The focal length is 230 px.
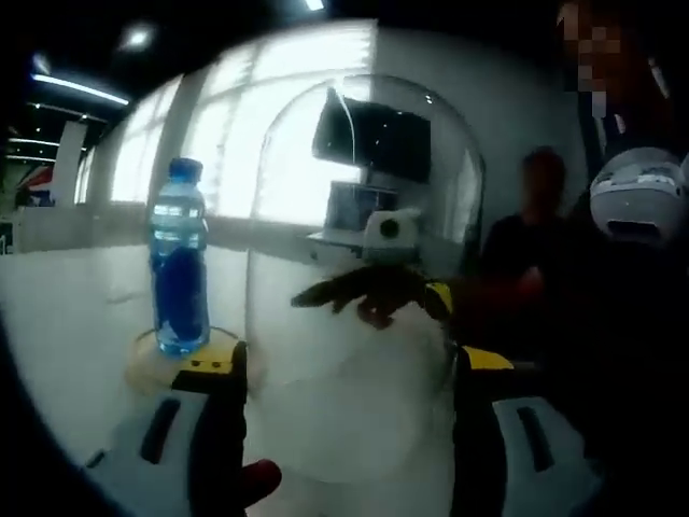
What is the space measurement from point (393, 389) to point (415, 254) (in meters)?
0.165

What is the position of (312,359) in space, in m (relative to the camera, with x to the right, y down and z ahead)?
(-0.048, 0.139, 0.265)

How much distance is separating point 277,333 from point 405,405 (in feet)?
0.707

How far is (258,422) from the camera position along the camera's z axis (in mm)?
141

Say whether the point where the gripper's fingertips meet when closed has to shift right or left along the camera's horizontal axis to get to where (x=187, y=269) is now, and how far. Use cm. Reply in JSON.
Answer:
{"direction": "left", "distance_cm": 14.9}

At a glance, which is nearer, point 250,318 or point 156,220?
point 156,220

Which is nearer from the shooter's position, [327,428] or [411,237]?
[327,428]

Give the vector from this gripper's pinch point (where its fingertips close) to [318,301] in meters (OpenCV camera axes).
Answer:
(-0.034, 0.008, 0.133)

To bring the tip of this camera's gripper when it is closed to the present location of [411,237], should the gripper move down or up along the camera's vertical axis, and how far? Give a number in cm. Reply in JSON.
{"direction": "up", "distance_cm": 6.6}

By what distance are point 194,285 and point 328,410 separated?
0.572 feet

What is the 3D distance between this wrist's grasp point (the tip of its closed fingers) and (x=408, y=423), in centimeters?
12.9

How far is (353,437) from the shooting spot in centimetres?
14.2

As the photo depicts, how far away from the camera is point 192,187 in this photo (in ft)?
0.559

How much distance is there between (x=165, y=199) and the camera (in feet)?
0.501

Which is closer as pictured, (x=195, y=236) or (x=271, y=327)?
(x=195, y=236)

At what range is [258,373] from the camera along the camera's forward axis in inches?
8.38

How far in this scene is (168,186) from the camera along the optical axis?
15.7 cm

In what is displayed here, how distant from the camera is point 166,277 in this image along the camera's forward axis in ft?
0.528

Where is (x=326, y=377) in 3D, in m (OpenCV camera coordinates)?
(-0.027, 0.145, 0.231)

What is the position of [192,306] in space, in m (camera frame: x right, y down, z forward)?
(-0.155, 0.056, 0.181)

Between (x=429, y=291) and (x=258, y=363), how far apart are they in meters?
0.208

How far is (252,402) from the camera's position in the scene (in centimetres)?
16.5

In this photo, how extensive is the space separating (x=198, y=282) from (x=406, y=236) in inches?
9.55

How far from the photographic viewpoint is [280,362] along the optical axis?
0.244 m

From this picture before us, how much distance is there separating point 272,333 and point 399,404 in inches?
8.42
